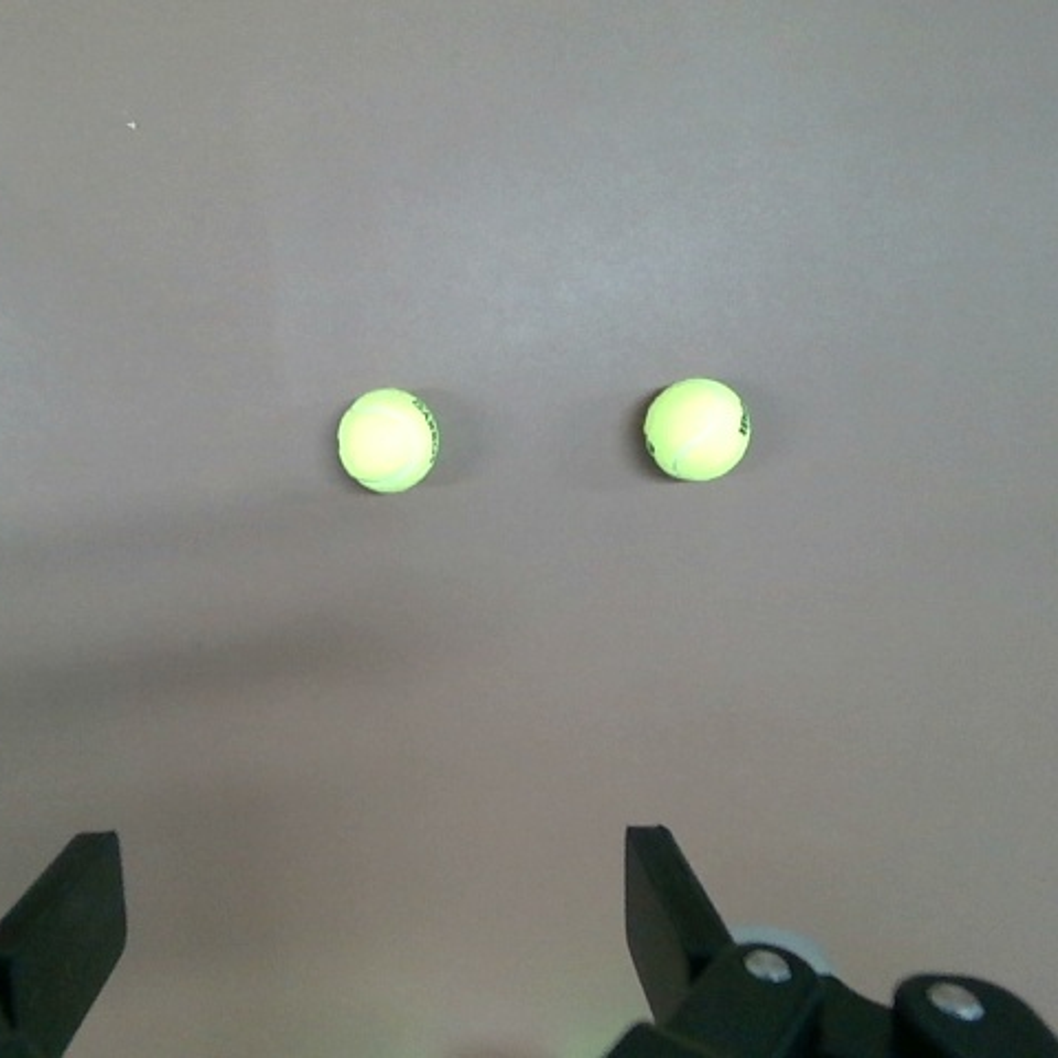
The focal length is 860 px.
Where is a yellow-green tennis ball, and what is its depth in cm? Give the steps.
Pixel: (697, 419)
Endpoints: (644, 429), (748, 429)
Span in the image = 748 - 644 = 104 px
Actual span ≈ 6.5 cm
Distance from the camera = focal length × actual span / span in the image = 860 × 6.5 / 104 = 53.8 cm
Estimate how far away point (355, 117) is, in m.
0.561
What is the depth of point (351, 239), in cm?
57.6
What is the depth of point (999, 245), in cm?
57.2
